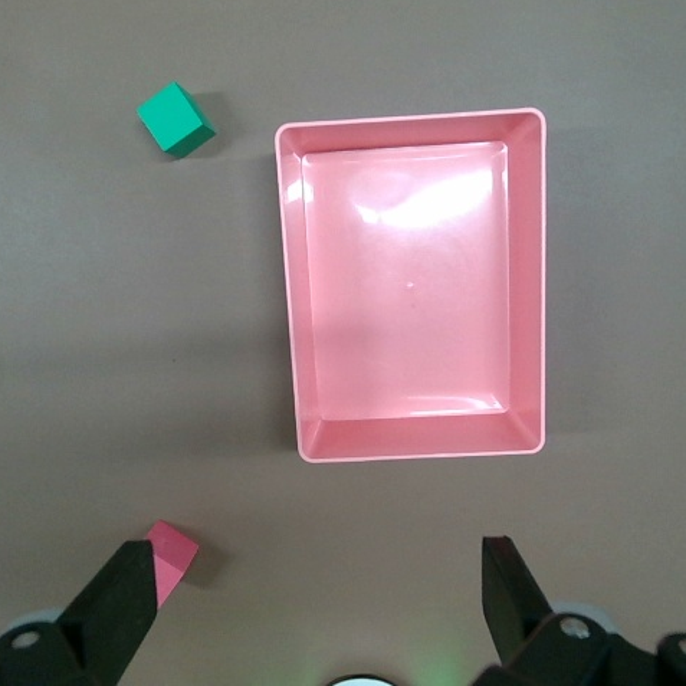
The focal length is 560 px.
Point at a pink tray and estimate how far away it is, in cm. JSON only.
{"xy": [414, 215], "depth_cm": 60.1}
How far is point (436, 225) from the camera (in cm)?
60.2
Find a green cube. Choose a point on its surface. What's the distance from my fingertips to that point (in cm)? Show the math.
Where the fingertips would meet: pixel (318, 545), depth: about 16.4 cm
Green cube: pixel (171, 114), depth: about 54.5 cm
Forward = object depth - fingertip depth = 54.5 - 16.4 = 38.1 cm
Right of the fingertips: about -17.0 cm
Down from the fingertips: about -28.5 cm
Total distance = sqrt(forward^2 + right^2 + down^2) = sqrt(38.1^2 + (-17.0)^2 + (-28.5)^2) = 50.5 cm
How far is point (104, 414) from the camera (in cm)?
65.7
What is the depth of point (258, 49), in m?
0.58
